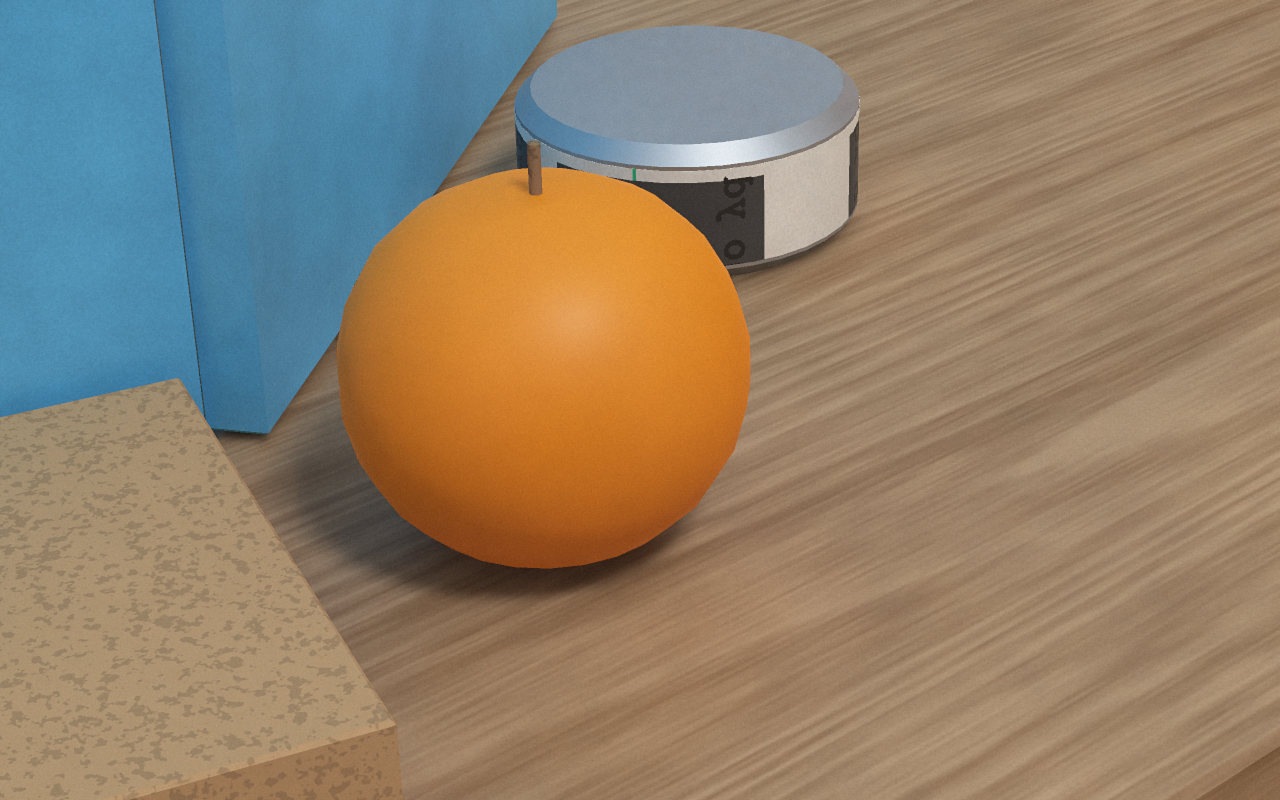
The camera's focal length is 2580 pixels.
Query: Guess how far the can at pixel (707,132) is from the lens.
Result: 60.5 cm
Query: From the camera, how far is point (1180,413)?
Result: 55.4 cm
Query: How far is point (1060,77) from where the picture was taken?
Result: 72.2 cm
Query: Is point (133,198) at less than 80 cm from the camera? Answer yes or no.
Result: Yes
Query: Please tell me the depth of point (666,300) as seen from the camera.
Result: 47.2 cm
Query: At what distance from the camera does point (1222,505) appear?
Result: 52.1 cm
Query: What's the depth of point (24,378) in this frame?
Result: 52.6 cm
Query: What's the z-distance of point (690,237) from the camera?
Result: 48.8 cm
